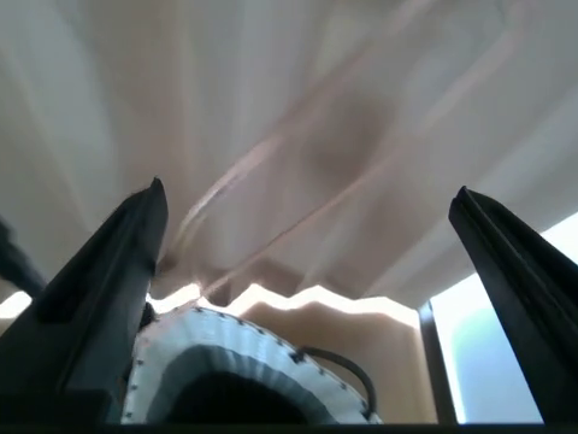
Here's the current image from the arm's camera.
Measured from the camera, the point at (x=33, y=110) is 48 centimeters away.
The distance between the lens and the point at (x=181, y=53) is 44 centimeters.
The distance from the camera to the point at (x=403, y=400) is 108 centimeters.
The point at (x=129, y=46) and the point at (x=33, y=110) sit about 16 centimeters from each other.
